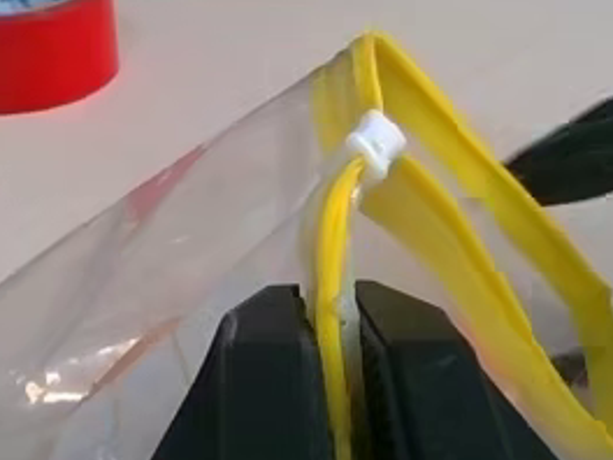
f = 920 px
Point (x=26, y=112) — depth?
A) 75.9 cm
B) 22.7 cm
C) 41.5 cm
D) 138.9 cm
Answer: C
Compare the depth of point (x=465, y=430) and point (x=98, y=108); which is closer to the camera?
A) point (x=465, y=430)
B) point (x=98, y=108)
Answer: A
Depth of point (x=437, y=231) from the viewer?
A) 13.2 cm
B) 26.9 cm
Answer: A
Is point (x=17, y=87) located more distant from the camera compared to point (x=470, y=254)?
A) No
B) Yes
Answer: B
